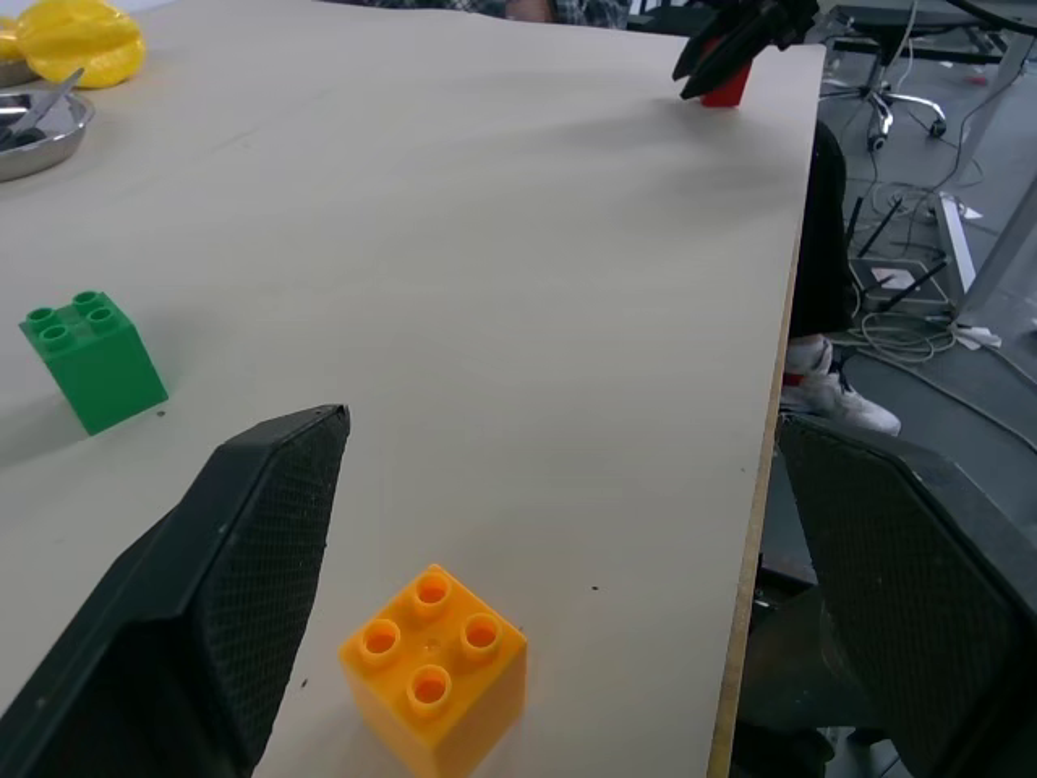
1. Please estimate the real-world length of the green cube at x=88, y=344, taking its longest visible dimension. [mm] A rough figure will do.
47 millimeters
2. What's nearer the camera in this picture, the green cube at x=88, y=344 or the orange cube at x=433, y=668?
the orange cube
